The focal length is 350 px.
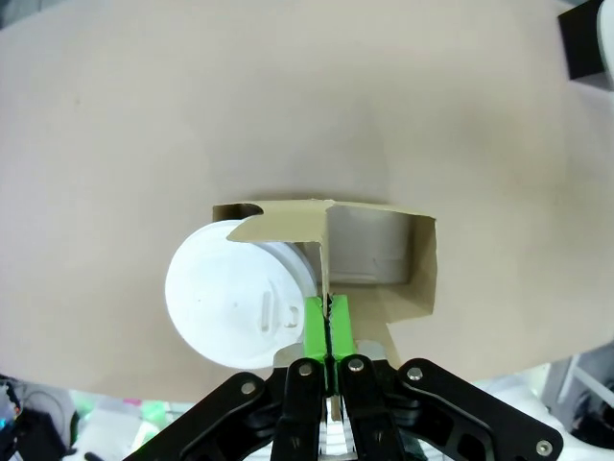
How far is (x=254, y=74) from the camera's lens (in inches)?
14.77

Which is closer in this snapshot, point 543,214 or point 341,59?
point 341,59

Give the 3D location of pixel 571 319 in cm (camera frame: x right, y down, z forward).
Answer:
(43.6, 13.8, 44.5)

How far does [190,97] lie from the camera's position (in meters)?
0.377

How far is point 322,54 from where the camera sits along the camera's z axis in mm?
373

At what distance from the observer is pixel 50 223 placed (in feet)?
1.294

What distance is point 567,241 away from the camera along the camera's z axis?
42.1cm

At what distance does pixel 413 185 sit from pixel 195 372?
37.6 centimetres

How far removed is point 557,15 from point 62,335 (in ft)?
2.995

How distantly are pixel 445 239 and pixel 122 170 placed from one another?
41.5 centimetres

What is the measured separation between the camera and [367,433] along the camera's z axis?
73 mm

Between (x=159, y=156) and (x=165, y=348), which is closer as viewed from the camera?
(x=159, y=156)

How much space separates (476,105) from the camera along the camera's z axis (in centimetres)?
38.7

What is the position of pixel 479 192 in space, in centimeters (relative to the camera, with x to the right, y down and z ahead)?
(22.1, -5.5, 40.6)

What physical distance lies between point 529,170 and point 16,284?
0.777 metres

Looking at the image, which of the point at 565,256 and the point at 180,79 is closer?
the point at 180,79

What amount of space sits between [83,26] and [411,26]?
441mm

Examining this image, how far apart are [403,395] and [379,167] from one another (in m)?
0.334

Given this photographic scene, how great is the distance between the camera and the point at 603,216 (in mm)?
417

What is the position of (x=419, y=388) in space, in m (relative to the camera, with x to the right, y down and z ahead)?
(0.033, 0.045, 0.092)

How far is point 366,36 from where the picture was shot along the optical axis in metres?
0.370
